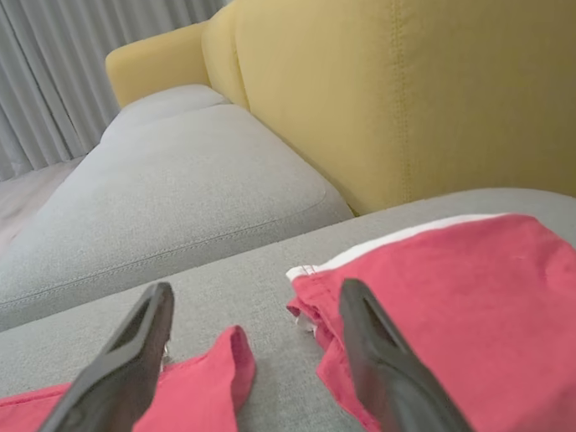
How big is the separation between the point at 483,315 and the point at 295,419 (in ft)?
0.331

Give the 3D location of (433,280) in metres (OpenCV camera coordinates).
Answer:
(0.076, 0.035, 0.222)

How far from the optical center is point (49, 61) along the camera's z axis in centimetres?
307.0

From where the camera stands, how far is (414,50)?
1.579 feet

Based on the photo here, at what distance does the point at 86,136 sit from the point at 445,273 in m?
3.584

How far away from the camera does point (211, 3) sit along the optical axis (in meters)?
3.260

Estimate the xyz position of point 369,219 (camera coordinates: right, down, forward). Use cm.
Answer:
(8.0, 0.4, 41.7)

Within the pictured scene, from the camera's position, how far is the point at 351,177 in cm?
64.7

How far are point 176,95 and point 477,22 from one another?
5.932 feet

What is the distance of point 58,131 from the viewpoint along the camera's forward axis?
3229mm

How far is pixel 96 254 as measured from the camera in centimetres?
52.0

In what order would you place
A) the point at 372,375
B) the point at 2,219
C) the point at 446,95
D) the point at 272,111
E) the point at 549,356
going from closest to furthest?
the point at 372,375, the point at 549,356, the point at 446,95, the point at 272,111, the point at 2,219

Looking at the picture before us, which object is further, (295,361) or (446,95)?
(446,95)

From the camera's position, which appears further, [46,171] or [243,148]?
[46,171]

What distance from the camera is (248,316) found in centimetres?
27.3

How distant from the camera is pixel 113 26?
3.115m

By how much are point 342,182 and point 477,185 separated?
20.5cm
